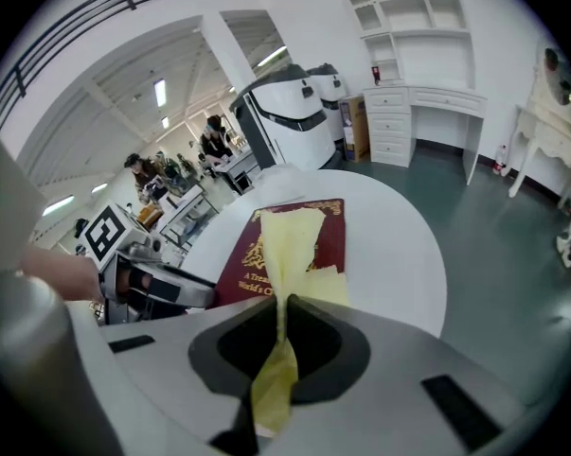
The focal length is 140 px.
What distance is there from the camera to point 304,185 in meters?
0.303

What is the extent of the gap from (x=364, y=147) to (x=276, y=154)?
1008mm

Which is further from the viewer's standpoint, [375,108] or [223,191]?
[223,191]

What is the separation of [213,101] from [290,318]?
258.00 inches

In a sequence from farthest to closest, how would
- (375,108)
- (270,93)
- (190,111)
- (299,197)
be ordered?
(190,111) → (375,108) → (270,93) → (299,197)

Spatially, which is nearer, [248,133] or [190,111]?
[248,133]

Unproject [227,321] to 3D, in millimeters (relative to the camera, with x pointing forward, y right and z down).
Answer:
(62, -29, 47)

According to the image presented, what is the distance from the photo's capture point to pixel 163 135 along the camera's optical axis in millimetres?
3475

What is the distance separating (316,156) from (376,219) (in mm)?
1079

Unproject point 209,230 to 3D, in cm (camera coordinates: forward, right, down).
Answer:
(36.7, -20.9, 0.7)

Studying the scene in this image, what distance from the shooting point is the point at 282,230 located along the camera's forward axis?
11.8 cm

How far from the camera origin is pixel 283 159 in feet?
3.776

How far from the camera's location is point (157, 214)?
4591 millimetres

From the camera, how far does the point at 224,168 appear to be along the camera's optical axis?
1.634m

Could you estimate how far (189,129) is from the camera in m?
3.924

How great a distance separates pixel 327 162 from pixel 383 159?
641mm

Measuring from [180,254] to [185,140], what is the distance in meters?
4.916

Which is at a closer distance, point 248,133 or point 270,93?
point 270,93

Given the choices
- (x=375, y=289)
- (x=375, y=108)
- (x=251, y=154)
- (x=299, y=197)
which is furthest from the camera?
(x=251, y=154)

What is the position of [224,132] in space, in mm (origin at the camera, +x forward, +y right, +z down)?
(1526, -767, -1203)

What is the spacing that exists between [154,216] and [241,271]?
6.790m

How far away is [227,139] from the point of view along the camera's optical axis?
1.594m

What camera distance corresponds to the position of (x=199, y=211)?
1798 mm
